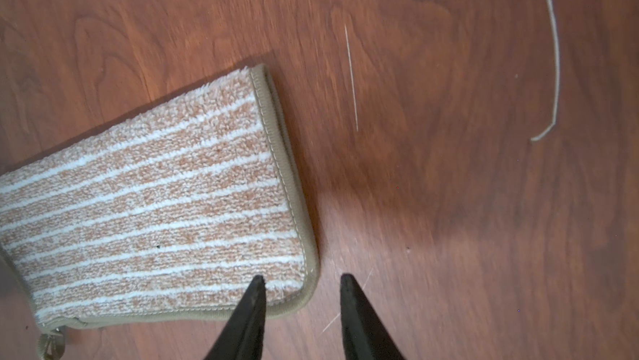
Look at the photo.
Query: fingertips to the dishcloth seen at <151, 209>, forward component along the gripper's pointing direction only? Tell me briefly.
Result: Around 6.2 cm to go.
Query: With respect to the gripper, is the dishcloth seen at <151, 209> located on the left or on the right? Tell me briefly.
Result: From what I can see, left.
